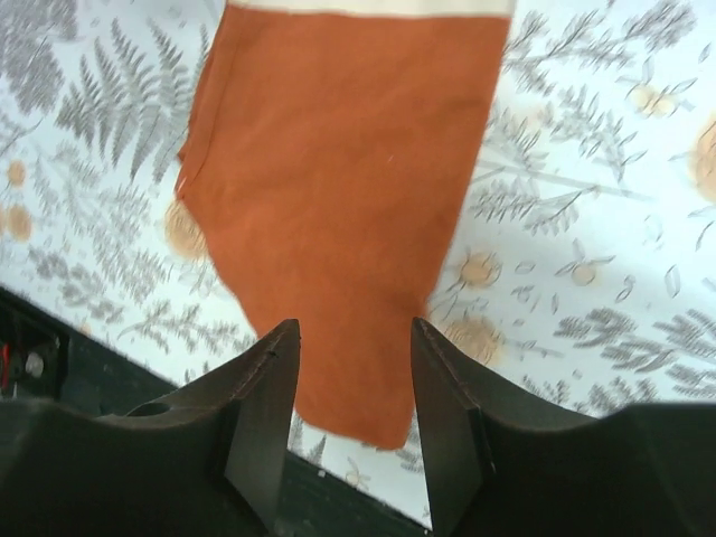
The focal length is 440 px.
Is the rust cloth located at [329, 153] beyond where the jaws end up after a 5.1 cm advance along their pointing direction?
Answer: yes
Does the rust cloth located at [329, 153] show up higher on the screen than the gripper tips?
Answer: yes
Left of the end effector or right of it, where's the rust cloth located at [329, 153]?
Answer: left
